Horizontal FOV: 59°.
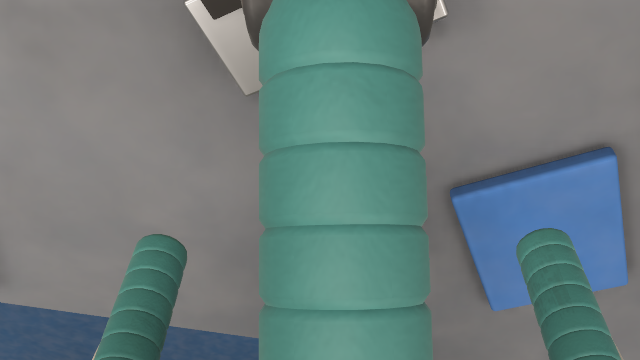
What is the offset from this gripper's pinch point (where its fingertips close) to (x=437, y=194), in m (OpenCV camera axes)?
(0.064, 0.013, 0.207)

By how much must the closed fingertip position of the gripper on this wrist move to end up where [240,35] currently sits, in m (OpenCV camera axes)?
(-0.041, -0.058, 0.115)

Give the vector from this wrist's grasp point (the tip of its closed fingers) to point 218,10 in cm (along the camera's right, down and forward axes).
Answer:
(-4.9, -6.7, 10.7)

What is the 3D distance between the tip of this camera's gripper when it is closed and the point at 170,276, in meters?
0.053

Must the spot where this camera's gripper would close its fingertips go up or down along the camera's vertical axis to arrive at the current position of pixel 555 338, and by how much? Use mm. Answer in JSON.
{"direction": "down", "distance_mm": 39}

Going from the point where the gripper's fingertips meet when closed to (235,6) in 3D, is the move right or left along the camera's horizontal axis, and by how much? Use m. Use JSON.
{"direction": "left", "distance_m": 0.042}

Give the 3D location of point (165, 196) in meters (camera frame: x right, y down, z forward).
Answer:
(-0.094, 0.010, 0.346)

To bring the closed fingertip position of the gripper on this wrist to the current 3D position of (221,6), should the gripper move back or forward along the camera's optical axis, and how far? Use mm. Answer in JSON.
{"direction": "forward", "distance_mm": 106}

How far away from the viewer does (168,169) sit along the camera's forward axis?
0.331 meters

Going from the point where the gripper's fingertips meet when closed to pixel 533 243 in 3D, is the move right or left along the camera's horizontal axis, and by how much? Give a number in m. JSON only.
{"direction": "right", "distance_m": 0.047}

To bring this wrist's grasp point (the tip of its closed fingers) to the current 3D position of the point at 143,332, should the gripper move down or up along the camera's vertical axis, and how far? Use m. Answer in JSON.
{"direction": "down", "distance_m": 0.039}

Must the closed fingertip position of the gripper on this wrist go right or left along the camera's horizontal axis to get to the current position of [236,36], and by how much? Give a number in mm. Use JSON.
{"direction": "left", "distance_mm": 43}

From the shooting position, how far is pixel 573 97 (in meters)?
0.291

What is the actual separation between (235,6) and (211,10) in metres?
0.011

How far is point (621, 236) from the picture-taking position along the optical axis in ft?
1.128

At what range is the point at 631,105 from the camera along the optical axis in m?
0.293

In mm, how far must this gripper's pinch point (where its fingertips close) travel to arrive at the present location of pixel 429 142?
189
